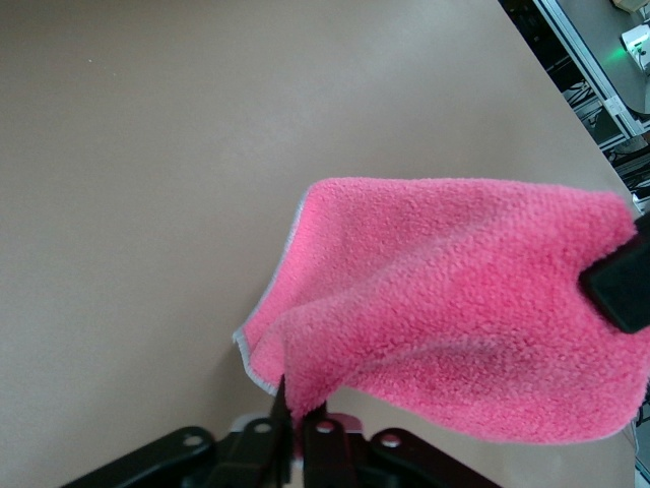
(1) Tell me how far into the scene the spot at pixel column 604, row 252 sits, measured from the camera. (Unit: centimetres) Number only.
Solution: 11.4
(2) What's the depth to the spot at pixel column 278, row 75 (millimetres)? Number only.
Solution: 540
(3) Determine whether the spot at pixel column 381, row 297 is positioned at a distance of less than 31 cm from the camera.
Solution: Yes
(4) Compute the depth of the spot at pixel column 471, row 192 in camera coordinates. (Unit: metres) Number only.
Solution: 0.136
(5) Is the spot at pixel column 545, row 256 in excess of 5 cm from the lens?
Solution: Yes
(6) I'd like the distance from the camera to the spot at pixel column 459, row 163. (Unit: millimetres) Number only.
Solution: 737
